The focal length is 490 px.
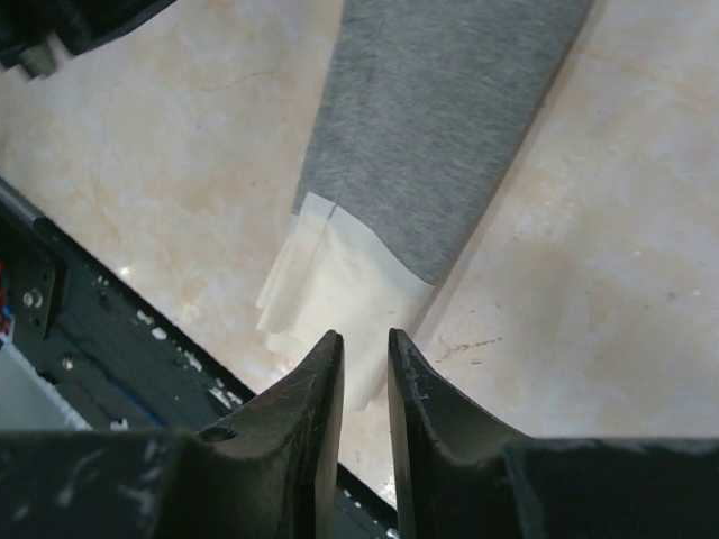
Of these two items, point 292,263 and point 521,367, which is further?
point 292,263

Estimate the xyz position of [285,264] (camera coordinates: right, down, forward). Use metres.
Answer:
(-0.035, -0.002, 0.234)

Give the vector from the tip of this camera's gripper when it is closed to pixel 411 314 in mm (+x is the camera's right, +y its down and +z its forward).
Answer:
(21, -1, 68)

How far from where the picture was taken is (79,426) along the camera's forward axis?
372 millimetres

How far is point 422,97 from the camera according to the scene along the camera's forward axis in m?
0.19

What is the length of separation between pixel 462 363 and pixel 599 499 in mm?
183

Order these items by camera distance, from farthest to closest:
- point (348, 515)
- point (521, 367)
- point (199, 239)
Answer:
point (199, 239), point (348, 515), point (521, 367)

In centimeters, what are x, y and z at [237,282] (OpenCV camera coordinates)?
(-6.7, 0.7, 27.1)

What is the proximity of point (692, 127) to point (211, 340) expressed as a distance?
0.25 m

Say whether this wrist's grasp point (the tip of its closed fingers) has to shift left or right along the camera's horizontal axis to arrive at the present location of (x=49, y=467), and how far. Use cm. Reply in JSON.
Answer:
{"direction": "left", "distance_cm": 2.3}

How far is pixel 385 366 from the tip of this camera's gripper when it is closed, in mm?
85

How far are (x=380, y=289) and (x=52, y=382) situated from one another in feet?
0.97

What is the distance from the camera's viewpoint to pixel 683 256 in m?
0.16

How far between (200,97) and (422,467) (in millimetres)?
251

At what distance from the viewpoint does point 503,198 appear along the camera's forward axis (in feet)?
0.62

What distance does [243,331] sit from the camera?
274 millimetres

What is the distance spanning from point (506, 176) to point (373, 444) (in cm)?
14.3

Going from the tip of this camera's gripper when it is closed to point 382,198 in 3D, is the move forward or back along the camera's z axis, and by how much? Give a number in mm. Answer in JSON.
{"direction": "forward", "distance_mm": 60}

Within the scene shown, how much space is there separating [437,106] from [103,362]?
0.29 metres

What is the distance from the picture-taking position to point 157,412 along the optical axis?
32.3 cm

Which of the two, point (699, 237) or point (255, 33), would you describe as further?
point (255, 33)

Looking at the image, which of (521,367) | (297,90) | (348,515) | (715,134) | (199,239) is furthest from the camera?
(199,239)

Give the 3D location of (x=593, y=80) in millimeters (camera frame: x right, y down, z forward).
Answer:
(82, -66, 166)

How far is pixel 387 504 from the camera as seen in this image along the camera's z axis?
244 millimetres

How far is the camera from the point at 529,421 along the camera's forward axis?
0.20 m

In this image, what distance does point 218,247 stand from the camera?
0.900ft

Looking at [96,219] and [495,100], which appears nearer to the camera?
[495,100]
